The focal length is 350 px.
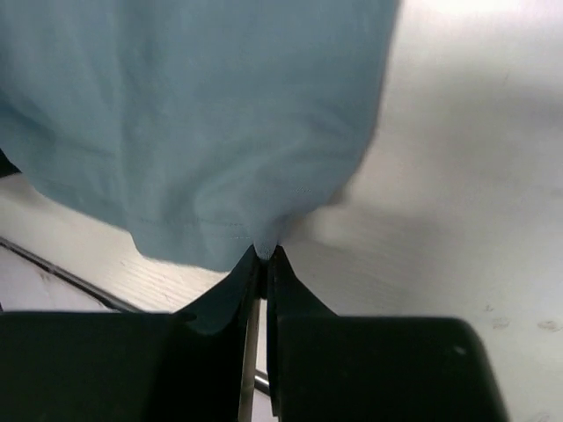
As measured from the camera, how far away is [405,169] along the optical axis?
123 mm

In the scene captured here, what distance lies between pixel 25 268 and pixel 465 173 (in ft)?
1.088

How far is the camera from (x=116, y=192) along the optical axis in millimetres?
192

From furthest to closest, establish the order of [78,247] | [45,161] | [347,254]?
[78,247], [45,161], [347,254]

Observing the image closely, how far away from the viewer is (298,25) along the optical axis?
0.117 m

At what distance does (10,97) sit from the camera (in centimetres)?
19.8

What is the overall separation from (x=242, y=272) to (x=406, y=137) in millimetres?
72

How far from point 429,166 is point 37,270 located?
30.4cm

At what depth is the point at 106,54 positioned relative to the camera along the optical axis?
15.7 centimetres

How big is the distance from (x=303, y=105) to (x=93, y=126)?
120mm

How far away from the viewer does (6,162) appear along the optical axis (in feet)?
0.677

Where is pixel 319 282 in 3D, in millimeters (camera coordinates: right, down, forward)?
(18, 31, 162)

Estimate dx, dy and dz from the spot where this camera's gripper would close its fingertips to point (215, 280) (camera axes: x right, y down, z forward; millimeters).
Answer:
(-31, 19, 44)

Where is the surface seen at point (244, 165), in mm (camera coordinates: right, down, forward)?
(-16, -22, 149)

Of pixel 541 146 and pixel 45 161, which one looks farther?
pixel 45 161

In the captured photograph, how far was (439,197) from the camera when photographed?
0.122m

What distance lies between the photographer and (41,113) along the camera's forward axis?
0.634 feet

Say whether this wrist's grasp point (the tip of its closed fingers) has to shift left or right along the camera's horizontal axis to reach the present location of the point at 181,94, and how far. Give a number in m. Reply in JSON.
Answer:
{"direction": "left", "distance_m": 0.038}

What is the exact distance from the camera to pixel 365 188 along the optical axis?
0.133 meters

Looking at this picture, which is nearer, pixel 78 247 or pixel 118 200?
pixel 118 200

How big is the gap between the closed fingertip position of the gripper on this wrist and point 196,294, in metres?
0.078

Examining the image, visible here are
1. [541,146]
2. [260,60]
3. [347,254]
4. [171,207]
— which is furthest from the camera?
[171,207]

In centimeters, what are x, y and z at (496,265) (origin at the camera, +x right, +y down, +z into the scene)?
(7.8, 1.8, 12.4)

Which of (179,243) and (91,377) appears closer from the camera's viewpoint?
(91,377)

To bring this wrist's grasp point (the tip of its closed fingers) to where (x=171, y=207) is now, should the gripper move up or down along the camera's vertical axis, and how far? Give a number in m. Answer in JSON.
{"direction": "up", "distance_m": 0.021}

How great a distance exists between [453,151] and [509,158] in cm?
1.7

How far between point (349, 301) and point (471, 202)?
0.228 feet
